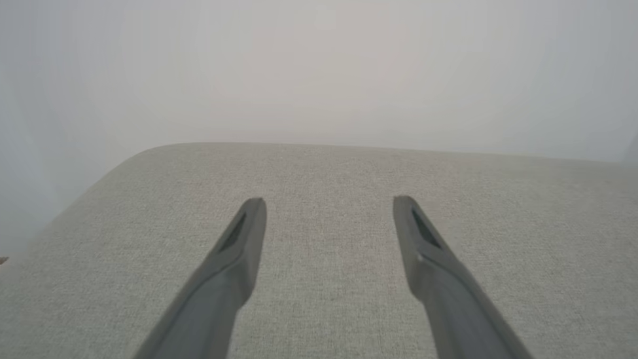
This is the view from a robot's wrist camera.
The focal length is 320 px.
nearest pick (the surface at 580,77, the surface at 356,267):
the surface at 356,267
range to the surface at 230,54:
0.589 metres
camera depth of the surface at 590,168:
0.390 metres
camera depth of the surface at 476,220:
0.313 metres
